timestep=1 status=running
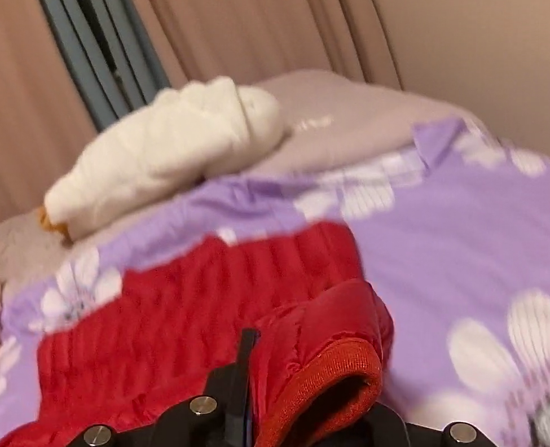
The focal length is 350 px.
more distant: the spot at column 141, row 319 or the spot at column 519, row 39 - the spot at column 519, row 39
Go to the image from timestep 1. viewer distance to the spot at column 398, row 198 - 19.3 inches
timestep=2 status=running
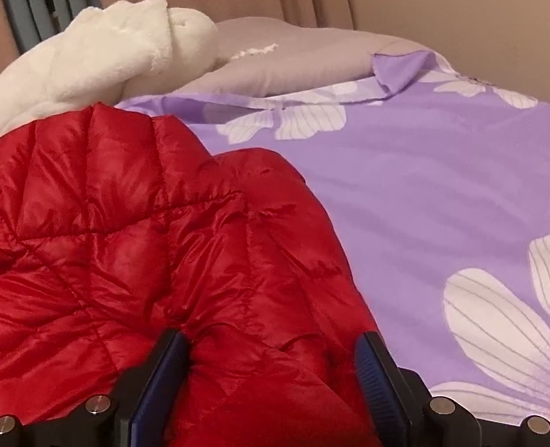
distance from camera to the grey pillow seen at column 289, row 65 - 19.1 inches
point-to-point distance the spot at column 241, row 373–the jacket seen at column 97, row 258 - 3.1 inches
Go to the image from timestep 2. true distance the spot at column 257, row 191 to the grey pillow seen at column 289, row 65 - 15.5 inches
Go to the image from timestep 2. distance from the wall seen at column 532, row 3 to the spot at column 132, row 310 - 38.3 inches
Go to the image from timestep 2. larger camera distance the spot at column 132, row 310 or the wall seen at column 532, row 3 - the wall seen at column 532, row 3
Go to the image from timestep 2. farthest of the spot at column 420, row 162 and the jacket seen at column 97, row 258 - the spot at column 420, row 162
